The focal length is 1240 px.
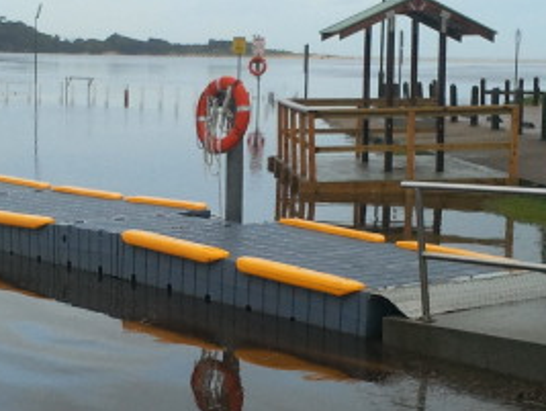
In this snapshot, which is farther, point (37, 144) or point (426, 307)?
point (37, 144)

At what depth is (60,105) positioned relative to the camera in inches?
2300

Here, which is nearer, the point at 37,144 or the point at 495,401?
the point at 495,401

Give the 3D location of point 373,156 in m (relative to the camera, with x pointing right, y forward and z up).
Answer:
(1.98, 24.87, 0.97)

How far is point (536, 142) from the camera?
88.0 ft

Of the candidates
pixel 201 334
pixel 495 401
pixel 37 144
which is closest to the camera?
pixel 495 401

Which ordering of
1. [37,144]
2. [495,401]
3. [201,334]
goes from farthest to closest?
[37,144]
[201,334]
[495,401]

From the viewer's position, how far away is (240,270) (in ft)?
33.8

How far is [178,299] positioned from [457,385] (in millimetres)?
3569

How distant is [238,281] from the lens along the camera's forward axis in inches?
406

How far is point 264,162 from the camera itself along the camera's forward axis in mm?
28683

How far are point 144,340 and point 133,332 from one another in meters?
0.32

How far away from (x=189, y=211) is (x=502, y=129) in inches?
762

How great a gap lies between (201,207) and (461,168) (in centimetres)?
862

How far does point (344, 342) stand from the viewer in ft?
29.7

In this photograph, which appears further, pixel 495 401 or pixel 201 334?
pixel 201 334

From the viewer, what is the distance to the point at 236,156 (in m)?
12.5

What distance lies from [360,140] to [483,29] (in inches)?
118

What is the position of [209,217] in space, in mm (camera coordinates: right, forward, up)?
(-708, 13812, -137)

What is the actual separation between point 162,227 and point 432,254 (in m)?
3.50

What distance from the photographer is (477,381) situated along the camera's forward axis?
25.8 feet

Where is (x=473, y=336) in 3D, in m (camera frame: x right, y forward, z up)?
(1.30, 8.16, -0.85)

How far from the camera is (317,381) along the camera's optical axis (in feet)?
26.6
